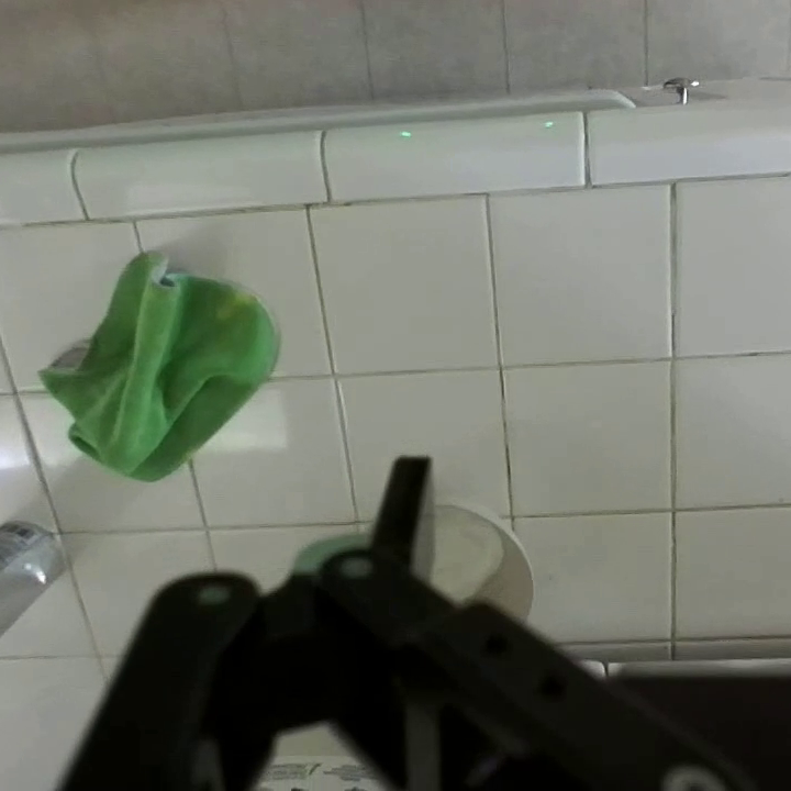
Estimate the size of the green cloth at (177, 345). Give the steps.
Physical size: about 14.5 cm
Opposite edges: (88, 455), (228, 284)
Size in pixels = sqrt((228 - 88)^2 + (455 - 284)^2) = 221 px
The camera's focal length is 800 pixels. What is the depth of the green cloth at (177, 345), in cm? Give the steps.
Depth = focal length * physical size / size in pixels = 800 * 14.5 / 221 = 52.5 cm
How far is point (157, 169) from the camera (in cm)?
49.7
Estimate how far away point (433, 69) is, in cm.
137.1
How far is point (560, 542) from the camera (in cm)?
57.5
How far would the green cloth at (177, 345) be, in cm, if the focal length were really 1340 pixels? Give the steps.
Depth = focal length * physical size / size in pixels = 1340 * 14.5 / 221 = 87.9 cm
